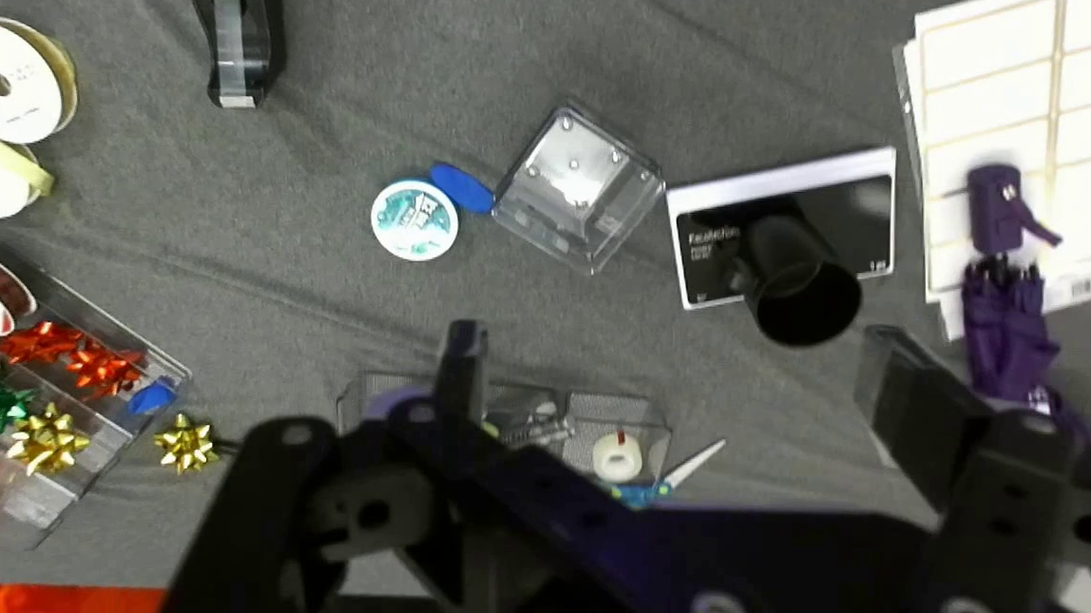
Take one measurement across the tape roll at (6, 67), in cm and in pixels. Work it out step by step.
True size ≈ 10.0 cm
Edge pixels: (9, 19), (9, 141)
Size in the image = 141 - 19 = 122 px
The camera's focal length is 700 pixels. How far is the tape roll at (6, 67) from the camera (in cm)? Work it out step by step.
Distance from the camera = focal length · true size / size in the image = 700 · 10.0 / 122 = 57.4 cm
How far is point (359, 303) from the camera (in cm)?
69.5
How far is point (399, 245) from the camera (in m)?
0.638
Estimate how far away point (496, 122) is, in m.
0.604
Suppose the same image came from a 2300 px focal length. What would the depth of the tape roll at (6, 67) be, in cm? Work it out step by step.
Distance from the camera = focal length · true size / size in the image = 2300 · 10.0 / 122 = 188.5 cm
